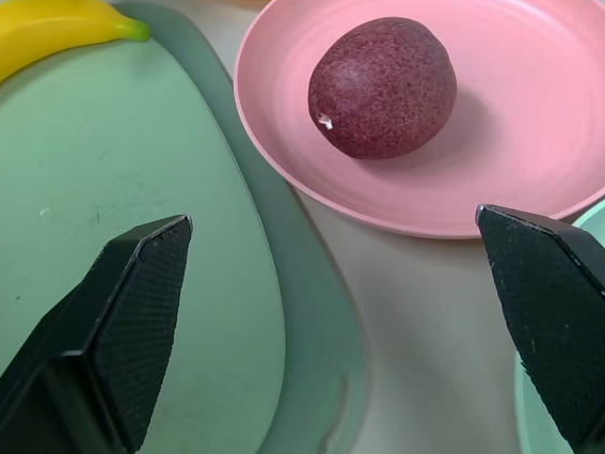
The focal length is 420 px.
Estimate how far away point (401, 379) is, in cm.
15.4
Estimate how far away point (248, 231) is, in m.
0.189
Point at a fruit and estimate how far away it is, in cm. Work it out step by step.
Location: (383, 83)
Edge pixels: (331, 142), (435, 38)
Span in the image = √((435 − 331)² + (142 − 38)²) = 147 px
Physical span ≈ 6.1 cm
Distance = focal length × physical span ÷ span in the image = 420 × 6.1 ÷ 147 = 17.4 cm
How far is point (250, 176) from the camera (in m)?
0.206
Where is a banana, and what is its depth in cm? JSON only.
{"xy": [20, 30], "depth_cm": 24.3}
